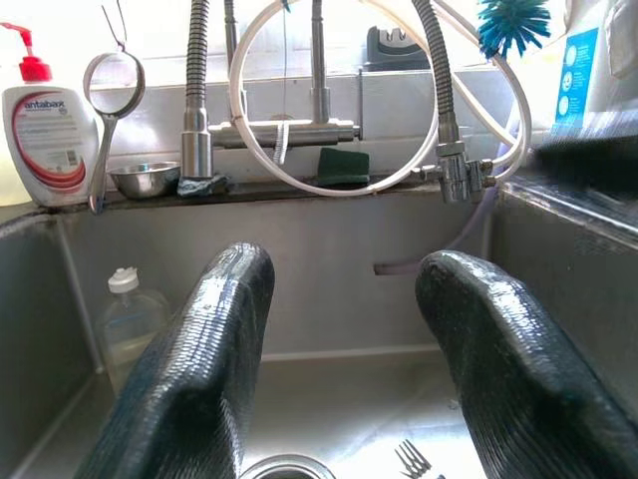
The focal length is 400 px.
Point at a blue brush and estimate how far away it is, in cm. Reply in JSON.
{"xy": [519, 20], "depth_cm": 33.2}
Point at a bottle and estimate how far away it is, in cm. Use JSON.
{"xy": [136, 314], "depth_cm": 43.9}
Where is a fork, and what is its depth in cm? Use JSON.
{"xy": [413, 459], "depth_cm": 38.8}
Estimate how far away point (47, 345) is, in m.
0.438
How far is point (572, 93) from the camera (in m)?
0.424
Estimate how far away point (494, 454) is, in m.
0.066
